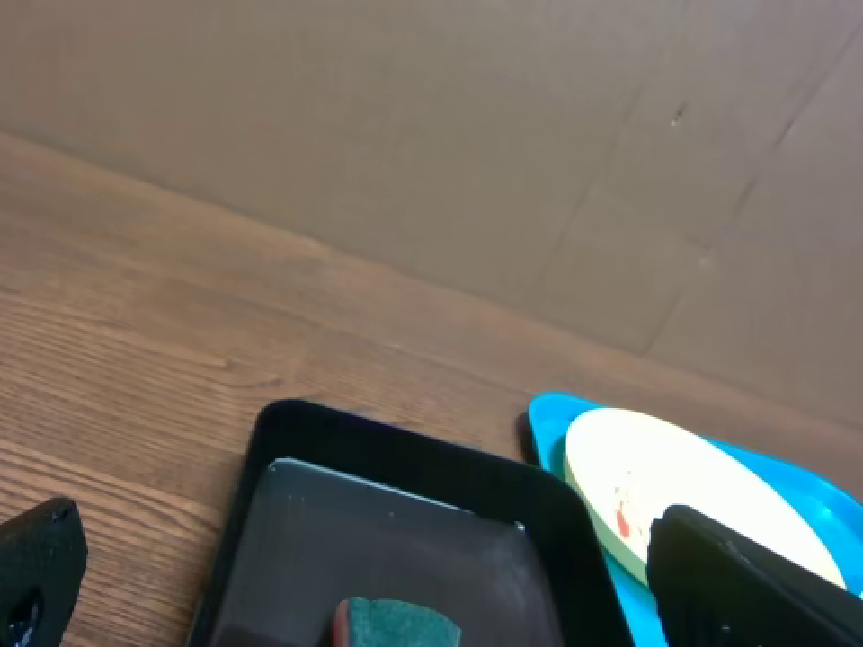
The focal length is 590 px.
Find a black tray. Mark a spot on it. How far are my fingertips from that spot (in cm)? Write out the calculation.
Where the fingertips would meet: pixel (363, 531), depth ≈ 9.5 cm
Black tray: pixel (380, 513), depth ≈ 32.5 cm
Ahead = object depth − fingertip depth = 32.5 − 9.5 = 23.0 cm
Right of the fingertips ≈ 0.7 cm
Down from the fingertips ≈ 7.1 cm
Total distance = √(ahead² + right² + down²) = √(23.0² + 0.7² + 7.1²) = 24.1 cm
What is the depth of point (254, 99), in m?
0.569
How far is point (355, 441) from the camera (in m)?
0.327
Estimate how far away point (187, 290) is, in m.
0.460
